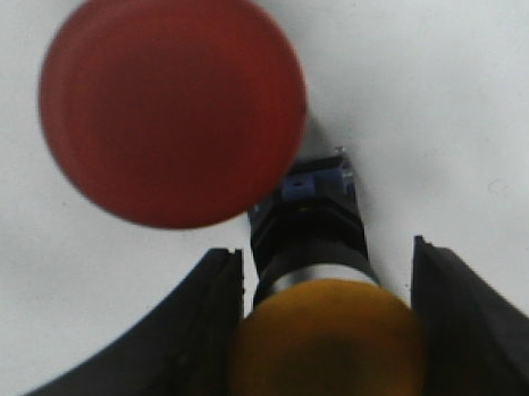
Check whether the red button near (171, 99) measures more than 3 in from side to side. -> No
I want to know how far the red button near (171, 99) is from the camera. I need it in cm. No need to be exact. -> Roughly 8 cm from the viewpoint.
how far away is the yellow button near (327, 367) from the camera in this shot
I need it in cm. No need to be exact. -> Estimated at 10 cm.
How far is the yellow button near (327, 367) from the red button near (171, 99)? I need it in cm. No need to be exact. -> Somewhere around 5 cm.
